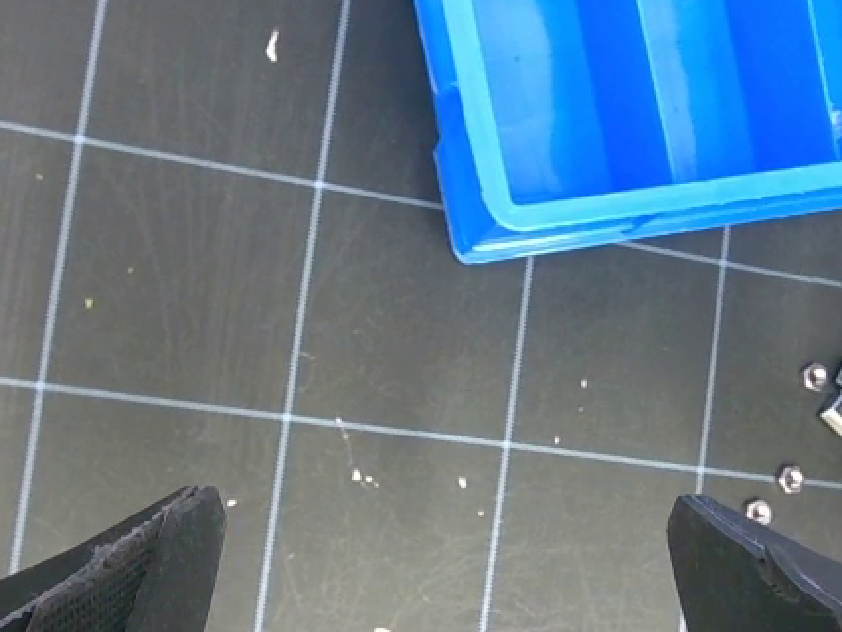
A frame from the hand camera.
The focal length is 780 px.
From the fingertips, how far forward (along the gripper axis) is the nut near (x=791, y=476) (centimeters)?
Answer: Close to 15.3 centimeters.
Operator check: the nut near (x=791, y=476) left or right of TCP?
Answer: Right, no doubt.
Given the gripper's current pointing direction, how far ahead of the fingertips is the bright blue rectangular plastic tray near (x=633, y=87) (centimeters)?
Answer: It's 25.1 centimeters.
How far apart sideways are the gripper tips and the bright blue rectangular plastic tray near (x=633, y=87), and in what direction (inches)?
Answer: That's 3.2 inches to the right.
